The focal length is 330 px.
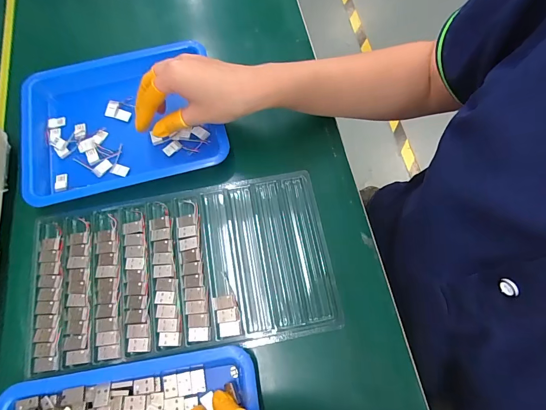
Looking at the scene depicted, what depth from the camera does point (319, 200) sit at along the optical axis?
372mm

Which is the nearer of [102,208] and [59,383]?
[59,383]

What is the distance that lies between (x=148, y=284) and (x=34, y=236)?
13.4cm

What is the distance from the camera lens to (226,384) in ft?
0.977

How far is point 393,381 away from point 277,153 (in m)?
0.264

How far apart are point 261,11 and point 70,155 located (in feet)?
1.005

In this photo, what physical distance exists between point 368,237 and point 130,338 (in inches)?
9.85

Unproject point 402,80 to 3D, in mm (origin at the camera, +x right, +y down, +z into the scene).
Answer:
(138, -132, 353)

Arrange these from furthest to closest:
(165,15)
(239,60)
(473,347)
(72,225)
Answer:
(165,15)
(239,60)
(72,225)
(473,347)

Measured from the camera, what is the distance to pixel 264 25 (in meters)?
0.440

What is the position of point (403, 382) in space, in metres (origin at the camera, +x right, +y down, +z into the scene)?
(0.113, 0.153, 0.286)

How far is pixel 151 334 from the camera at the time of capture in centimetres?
30.9

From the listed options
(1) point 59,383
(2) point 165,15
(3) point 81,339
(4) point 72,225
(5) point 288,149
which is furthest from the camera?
(2) point 165,15

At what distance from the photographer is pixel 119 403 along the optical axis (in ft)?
0.930

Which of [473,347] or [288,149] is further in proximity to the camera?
[288,149]

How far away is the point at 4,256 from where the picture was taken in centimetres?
32.7

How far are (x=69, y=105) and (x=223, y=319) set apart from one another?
31.7cm

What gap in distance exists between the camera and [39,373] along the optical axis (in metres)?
0.297

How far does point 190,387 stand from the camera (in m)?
0.292

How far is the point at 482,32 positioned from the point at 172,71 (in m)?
0.255

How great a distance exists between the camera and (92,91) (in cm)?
41.4

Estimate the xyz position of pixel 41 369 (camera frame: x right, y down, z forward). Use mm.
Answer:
(-209, 149, 299)

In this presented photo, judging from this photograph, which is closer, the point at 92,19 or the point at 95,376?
the point at 95,376
